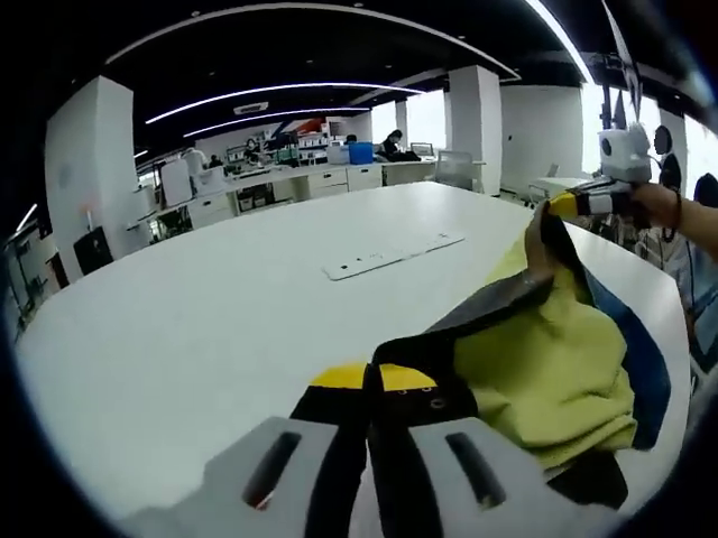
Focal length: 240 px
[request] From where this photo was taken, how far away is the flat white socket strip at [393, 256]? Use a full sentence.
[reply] Relative to the camera, the flat white socket strip at [393, 256] sits at a depth of 40.9 centimetres.
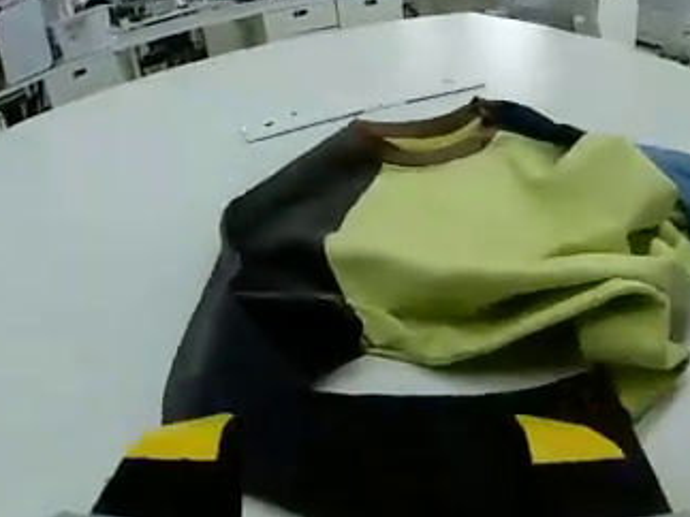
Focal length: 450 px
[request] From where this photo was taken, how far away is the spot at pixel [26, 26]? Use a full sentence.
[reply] Relative to the camera, the spot at pixel [26, 26] sits at a depth of 156.7 centimetres.
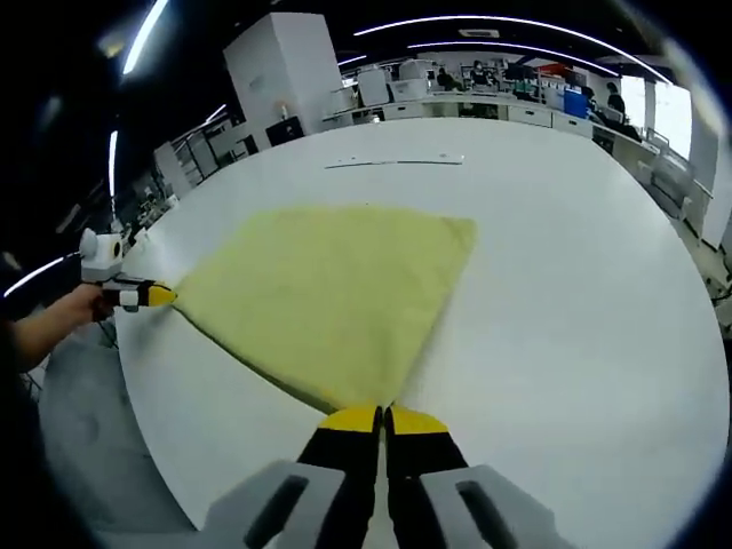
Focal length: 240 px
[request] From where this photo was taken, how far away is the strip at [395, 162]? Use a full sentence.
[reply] Relative to the camera, the strip at [395, 162] sits at a depth of 40.4 centimetres.
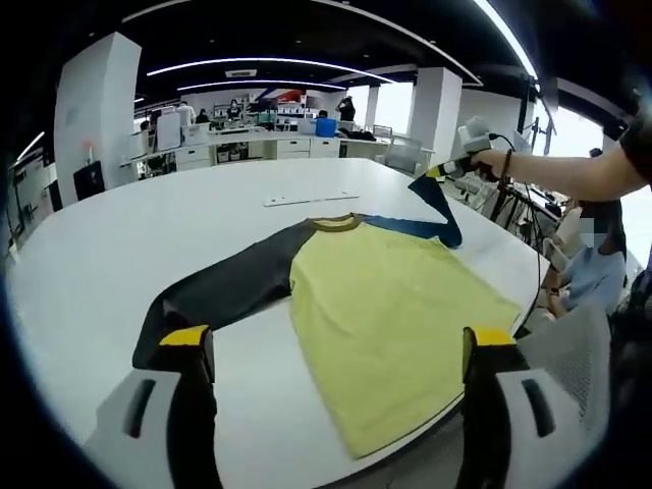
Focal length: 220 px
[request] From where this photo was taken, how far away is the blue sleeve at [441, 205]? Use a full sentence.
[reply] Relative to the camera, the blue sleeve at [441, 205] sits at a depth of 47.3 centimetres.
